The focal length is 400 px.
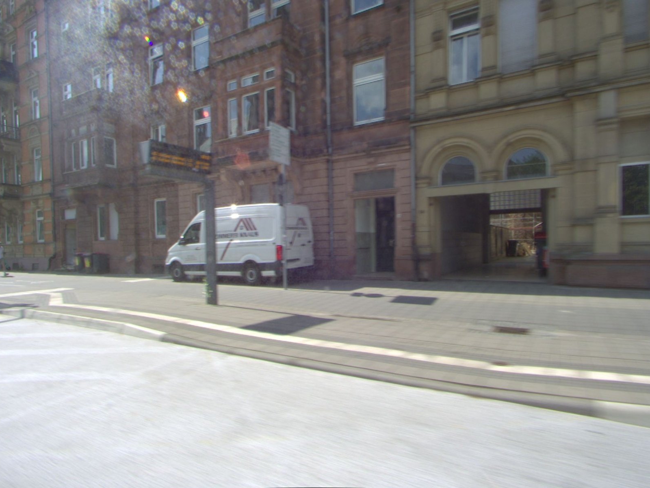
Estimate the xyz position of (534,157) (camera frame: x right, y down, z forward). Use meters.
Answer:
(8.42, -3.32, 16.32)

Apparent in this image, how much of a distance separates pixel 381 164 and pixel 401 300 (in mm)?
5515

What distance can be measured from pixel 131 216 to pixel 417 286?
592 inches

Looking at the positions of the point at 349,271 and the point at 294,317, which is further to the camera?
the point at 349,271

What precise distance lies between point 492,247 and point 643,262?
17008 mm

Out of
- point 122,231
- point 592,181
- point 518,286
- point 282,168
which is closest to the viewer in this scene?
point 592,181

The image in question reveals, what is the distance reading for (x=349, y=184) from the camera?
13871 millimetres

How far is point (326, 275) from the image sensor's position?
13958mm

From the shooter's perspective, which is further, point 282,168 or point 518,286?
point 282,168

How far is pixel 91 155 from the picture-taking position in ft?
64.4

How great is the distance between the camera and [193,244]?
14016mm

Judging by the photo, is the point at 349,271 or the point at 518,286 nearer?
the point at 518,286

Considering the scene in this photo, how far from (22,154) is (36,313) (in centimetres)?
2387

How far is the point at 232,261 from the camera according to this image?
42.8ft

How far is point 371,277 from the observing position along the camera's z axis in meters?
13.4

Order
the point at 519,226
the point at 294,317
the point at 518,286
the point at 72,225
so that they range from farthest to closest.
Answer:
the point at 519,226 → the point at 72,225 → the point at 518,286 → the point at 294,317

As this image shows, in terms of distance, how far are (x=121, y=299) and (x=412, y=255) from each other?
839cm

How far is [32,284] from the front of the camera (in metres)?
14.9

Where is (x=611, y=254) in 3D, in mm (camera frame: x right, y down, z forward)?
(6899, 241, 9819)

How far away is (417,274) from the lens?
40.6ft

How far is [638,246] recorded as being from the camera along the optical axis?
9.71 metres

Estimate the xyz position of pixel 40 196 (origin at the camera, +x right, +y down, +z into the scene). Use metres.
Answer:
(-17.57, -2.82, 24.22)

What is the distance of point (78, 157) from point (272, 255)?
561 inches
